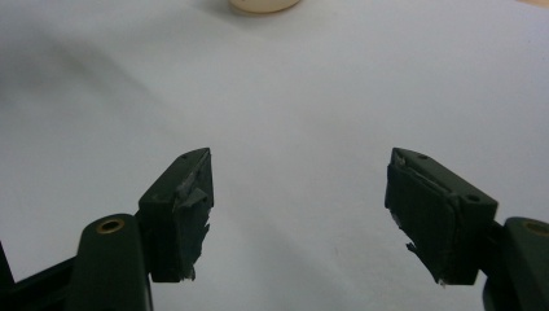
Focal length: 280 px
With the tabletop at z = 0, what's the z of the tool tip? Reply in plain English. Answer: I'd estimate 0.076 meters.
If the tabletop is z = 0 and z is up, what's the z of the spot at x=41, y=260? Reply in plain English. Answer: It's 0.000 meters up.
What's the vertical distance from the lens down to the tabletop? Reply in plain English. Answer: It's 0.172 meters up.
